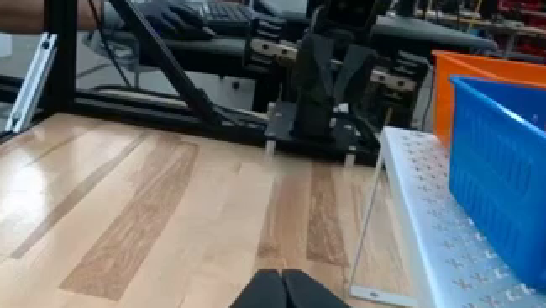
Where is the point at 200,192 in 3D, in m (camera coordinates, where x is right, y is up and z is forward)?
(-0.078, -0.042, 0.582)

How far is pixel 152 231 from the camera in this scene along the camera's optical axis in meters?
0.48

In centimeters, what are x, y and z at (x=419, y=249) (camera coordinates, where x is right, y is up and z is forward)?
(5.9, -3.9, 22.5)

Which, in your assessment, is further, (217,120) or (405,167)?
(217,120)

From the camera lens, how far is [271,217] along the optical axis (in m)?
0.55

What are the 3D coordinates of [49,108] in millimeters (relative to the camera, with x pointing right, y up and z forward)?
(-316, 64, 756)

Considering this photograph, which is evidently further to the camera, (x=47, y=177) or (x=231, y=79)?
(x=231, y=79)

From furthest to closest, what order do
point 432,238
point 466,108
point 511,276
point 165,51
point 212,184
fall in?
point 165,51 > point 212,184 > point 466,108 > point 432,238 > point 511,276

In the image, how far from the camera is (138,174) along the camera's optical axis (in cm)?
60.4

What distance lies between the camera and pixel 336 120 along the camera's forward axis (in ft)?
2.62

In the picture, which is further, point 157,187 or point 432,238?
point 157,187

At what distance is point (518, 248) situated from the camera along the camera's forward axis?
0.21 metres

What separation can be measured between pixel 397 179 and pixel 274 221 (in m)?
0.26

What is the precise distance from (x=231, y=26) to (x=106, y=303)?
3.131ft

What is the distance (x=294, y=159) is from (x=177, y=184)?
0.20 metres

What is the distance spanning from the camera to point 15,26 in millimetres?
852

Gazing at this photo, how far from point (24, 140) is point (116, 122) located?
0.15 meters

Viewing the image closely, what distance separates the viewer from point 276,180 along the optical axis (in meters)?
0.65

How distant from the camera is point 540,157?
7.49 inches

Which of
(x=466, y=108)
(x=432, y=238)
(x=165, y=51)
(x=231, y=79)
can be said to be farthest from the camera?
(x=231, y=79)

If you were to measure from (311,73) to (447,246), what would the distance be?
13.77 inches

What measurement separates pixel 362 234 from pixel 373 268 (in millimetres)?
33

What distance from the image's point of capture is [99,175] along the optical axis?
582 mm
